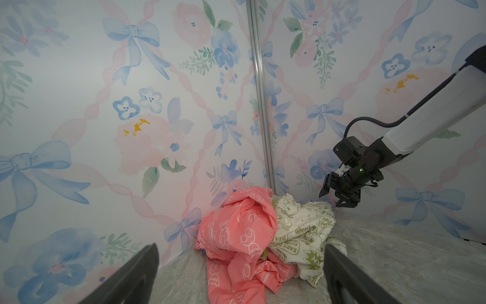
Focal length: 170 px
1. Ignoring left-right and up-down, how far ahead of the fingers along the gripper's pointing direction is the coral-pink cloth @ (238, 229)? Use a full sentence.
Counting only the direction the gripper points, the coral-pink cloth @ (238, 229) is ahead of the jaw tips by 25.8 cm.
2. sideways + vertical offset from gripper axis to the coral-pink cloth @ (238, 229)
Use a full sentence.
To line the gripper up with the coral-pink cloth @ (238, 229) in its own frame, it should move 0.3 cm right and 27.6 cm down.
